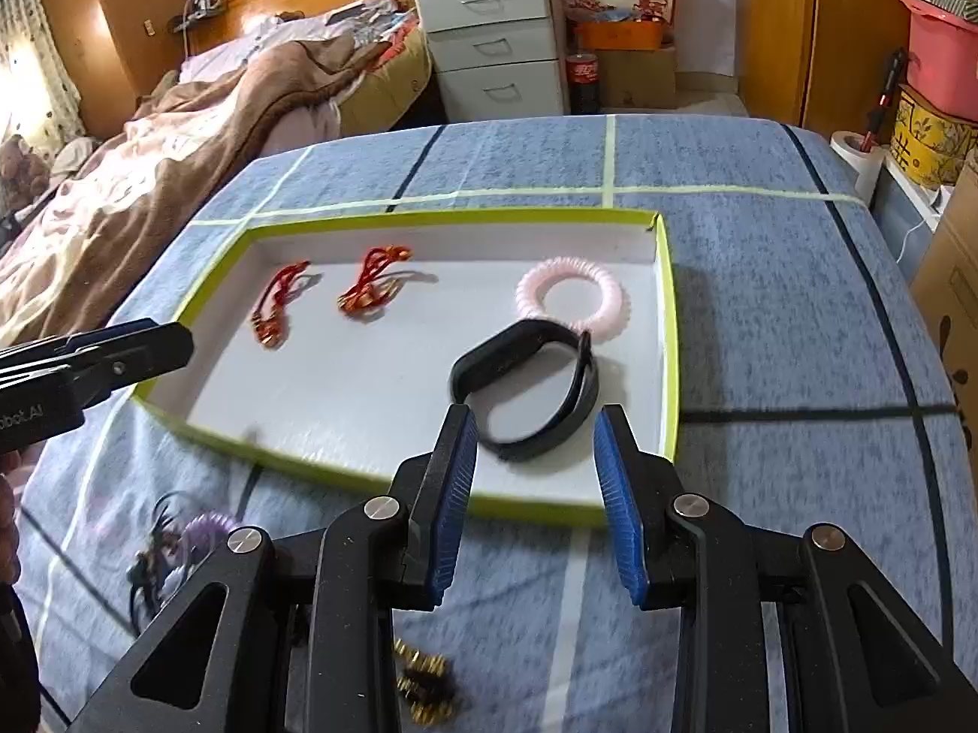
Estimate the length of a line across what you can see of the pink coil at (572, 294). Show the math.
Physical size ≈ 5.3 cm
Endpoints: (522, 279), (622, 309)
Size in pixels = √((622 - 522)² + (309 - 279)²) = 104 px
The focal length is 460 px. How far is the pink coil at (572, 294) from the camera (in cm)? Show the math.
Depth = focal length × physical size / size in pixels = 460 × 5.3 / 104 = 23.4 cm
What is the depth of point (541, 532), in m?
0.16
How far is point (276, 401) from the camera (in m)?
0.21
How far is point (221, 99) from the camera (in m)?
1.09
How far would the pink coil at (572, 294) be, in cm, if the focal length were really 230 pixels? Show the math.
Depth = focal length × physical size / size in pixels = 230 × 5.3 / 104 = 11.7 cm
